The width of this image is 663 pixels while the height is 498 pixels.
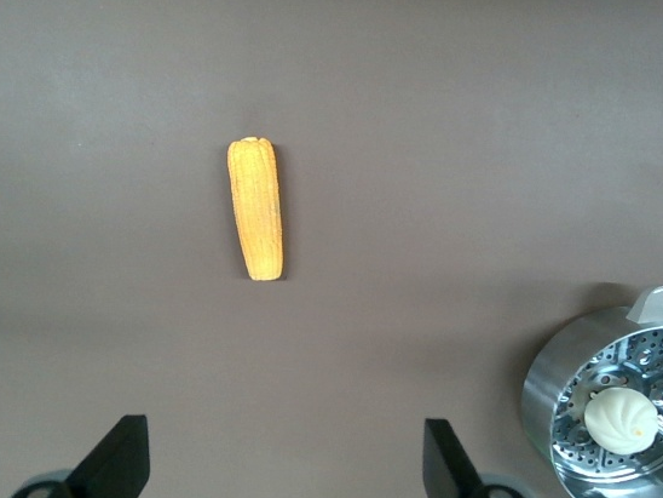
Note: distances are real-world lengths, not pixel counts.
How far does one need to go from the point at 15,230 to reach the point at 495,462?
25.84 inches

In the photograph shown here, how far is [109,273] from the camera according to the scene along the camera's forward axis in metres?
0.547

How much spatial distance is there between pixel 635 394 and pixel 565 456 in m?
0.115

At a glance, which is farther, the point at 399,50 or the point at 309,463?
the point at 309,463

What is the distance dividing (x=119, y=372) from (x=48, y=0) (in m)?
0.427

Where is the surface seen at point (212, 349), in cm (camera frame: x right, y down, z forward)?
(-14.6, 12.3, 56.6)

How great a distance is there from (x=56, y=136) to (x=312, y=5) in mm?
320

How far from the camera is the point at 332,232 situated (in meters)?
0.546

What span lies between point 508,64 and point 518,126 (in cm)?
6.8

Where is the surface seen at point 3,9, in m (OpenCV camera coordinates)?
(-0.353, -0.258, 0.497)

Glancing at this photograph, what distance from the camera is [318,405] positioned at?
1.909ft

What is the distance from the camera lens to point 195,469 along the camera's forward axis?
0.592 metres

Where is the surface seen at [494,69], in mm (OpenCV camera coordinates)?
(179, -197, 521)

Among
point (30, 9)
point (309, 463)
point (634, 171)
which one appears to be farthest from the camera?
point (309, 463)

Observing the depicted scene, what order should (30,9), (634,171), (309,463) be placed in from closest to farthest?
(30,9)
(634,171)
(309,463)

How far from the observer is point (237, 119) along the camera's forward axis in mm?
522

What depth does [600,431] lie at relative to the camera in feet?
1.829

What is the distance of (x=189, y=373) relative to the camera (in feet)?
1.871

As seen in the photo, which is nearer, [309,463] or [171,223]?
[171,223]

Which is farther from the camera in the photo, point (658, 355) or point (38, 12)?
point (658, 355)

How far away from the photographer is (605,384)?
0.581 meters

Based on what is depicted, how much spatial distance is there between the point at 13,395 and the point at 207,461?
0.256 metres

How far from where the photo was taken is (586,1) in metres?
0.513
